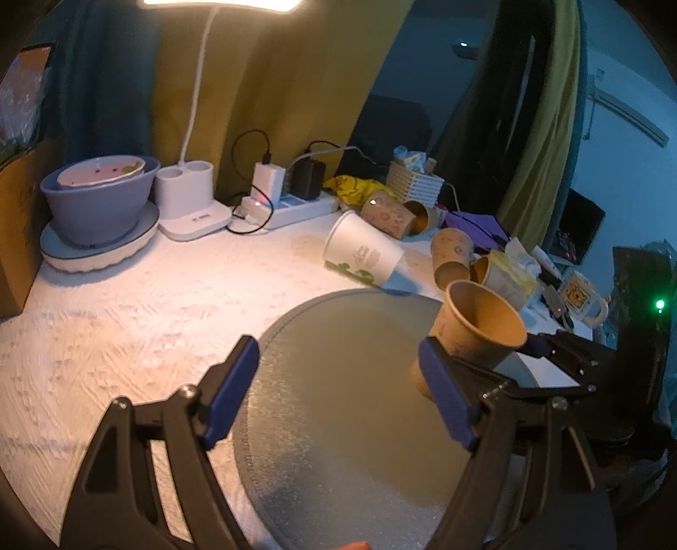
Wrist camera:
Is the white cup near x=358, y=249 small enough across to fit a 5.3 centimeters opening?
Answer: no
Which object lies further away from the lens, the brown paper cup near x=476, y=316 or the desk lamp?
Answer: the desk lamp
